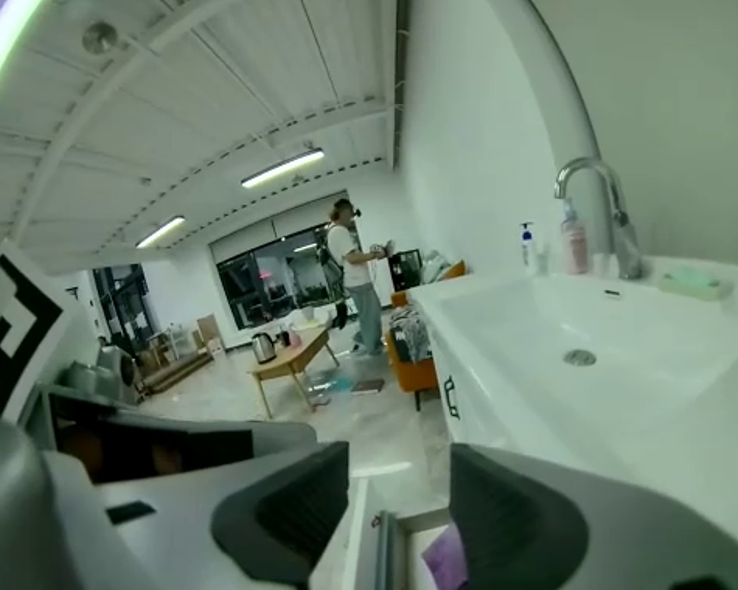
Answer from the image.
What distance is the sink seen at (603, 343) from the camera at? No need to be exact.
approximately 0.3 metres
Find which of the surface at (182, 339) and the surface at (529, 334) lies farther from the camera.
the surface at (182, 339)
The surface at (198, 295): more than 10 metres from the lens or not?
no
How far does the camera sit from the surface at (278, 308)? No need to be exact.
approximately 4.5 metres
